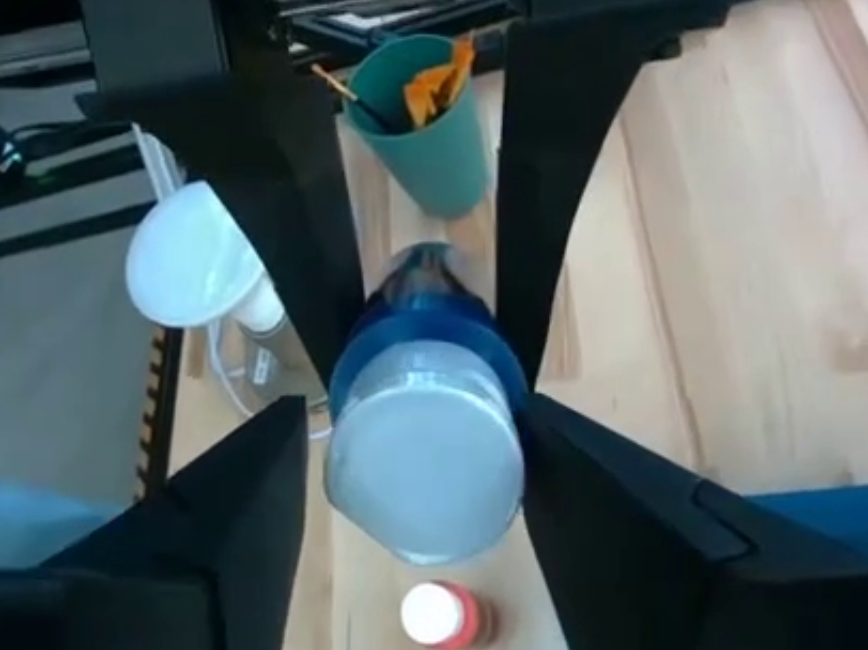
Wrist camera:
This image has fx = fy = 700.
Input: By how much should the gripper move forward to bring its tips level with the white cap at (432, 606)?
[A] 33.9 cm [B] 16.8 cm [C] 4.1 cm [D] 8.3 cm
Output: [B] 16.8 cm
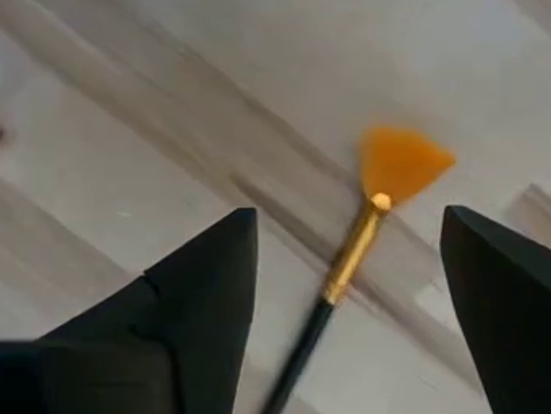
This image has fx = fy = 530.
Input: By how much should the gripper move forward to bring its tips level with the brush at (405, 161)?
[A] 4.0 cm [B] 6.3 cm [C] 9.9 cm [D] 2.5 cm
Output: [D] 2.5 cm
